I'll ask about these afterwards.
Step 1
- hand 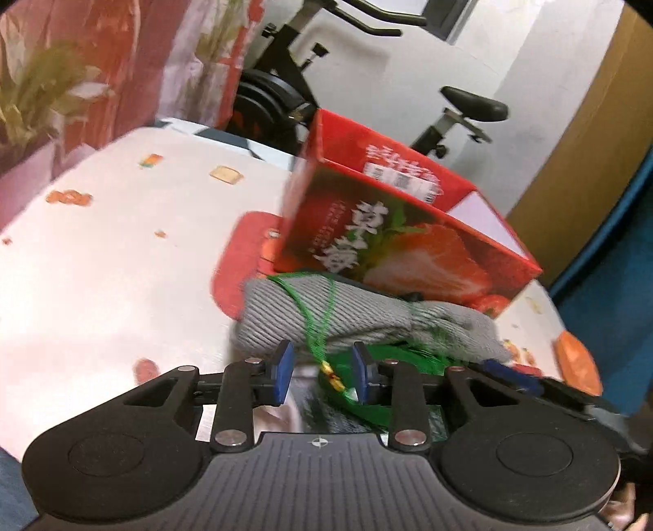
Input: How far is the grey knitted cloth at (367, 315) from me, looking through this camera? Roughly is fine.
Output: 0.22 metres
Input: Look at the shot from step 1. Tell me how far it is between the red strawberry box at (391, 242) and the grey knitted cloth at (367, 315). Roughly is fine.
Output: 0.10 metres
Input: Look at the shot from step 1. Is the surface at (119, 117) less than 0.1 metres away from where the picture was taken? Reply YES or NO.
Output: NO
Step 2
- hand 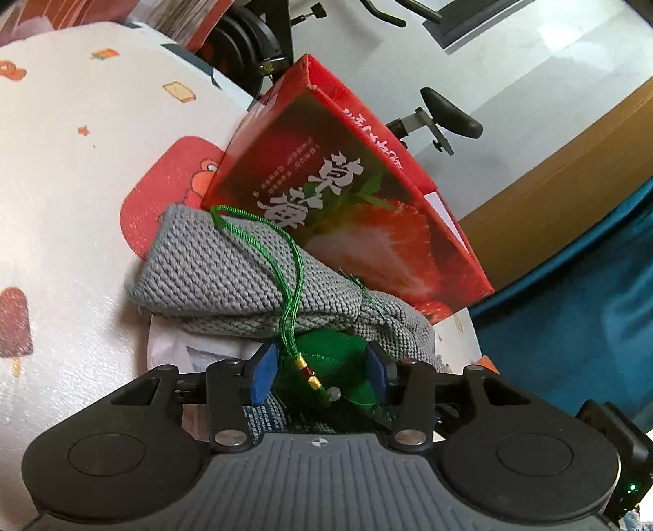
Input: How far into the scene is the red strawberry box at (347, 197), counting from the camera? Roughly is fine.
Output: 0.23 metres
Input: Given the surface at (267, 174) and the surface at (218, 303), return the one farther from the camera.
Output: The surface at (267, 174)
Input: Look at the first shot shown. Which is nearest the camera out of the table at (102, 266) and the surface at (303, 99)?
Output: The table at (102, 266)
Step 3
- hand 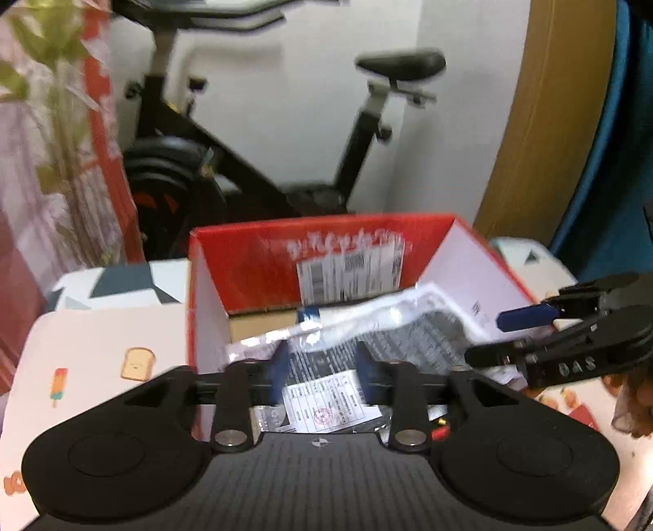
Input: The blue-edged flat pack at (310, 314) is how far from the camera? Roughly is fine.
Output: 0.31 metres
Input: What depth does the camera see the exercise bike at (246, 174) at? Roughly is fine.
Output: 0.80 metres
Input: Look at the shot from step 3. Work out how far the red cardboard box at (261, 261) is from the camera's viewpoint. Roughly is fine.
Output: 0.31 metres
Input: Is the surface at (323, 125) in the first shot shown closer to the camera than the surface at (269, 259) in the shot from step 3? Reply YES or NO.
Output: NO
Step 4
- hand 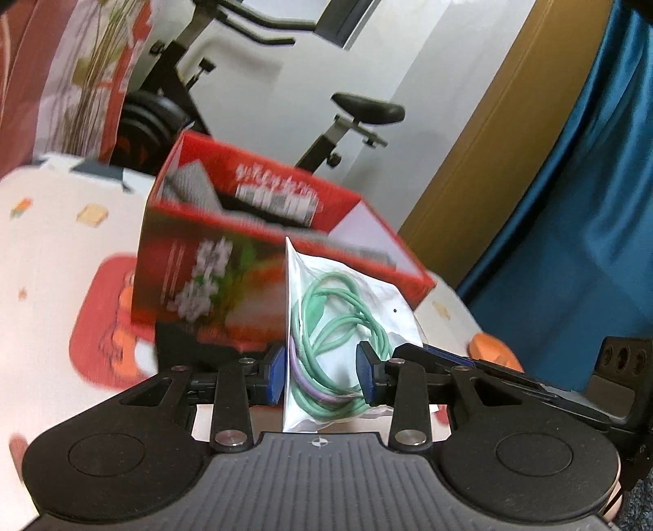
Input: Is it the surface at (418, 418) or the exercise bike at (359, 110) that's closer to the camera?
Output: The surface at (418, 418)
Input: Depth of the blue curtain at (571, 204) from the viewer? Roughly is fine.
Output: 0.49 metres
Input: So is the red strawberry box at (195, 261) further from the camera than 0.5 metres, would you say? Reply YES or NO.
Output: NO
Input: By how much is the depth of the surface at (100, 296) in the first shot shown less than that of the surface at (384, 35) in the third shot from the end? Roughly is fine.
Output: 0.68 metres
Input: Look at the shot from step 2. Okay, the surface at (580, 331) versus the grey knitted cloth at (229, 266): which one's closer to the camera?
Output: The grey knitted cloth at (229, 266)
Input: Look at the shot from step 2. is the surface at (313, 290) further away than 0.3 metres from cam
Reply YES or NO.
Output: NO
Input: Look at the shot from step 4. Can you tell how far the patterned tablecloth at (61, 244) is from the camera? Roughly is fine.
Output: 0.25 metres
